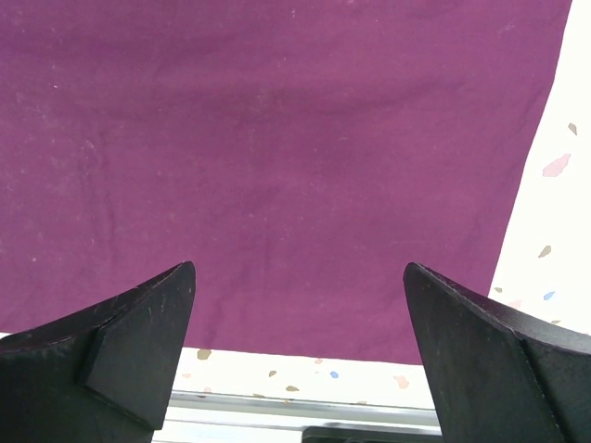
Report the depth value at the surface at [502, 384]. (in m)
0.076 metres or so.
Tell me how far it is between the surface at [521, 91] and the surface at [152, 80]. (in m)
Straight line: 0.245 metres.
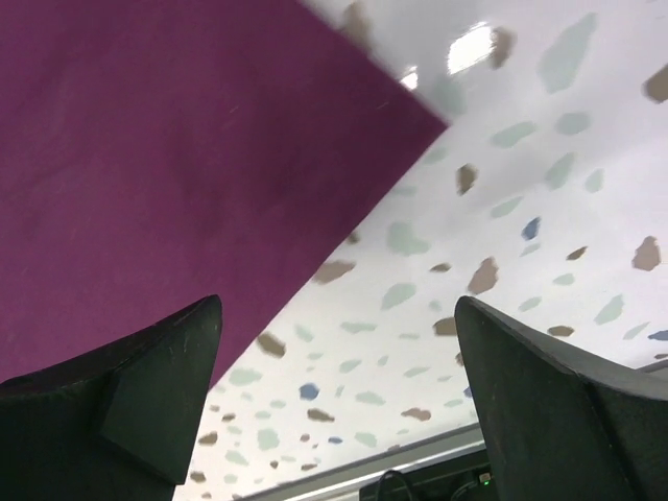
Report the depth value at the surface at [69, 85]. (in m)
0.143 metres or so.
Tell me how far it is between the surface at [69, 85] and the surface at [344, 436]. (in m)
Straight line: 0.247 metres.
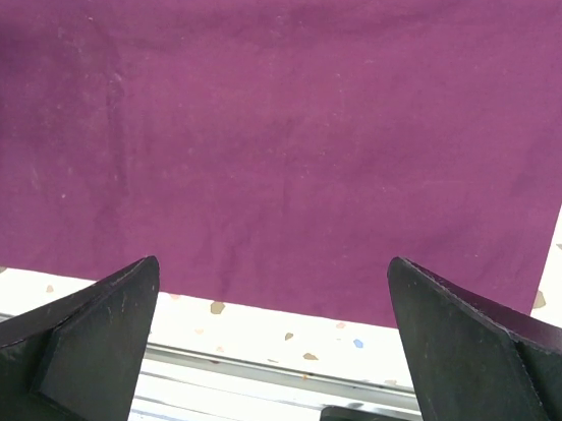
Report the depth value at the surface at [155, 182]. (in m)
0.310 metres or so.
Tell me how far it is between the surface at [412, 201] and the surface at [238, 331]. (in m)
Straight line: 0.177 metres.
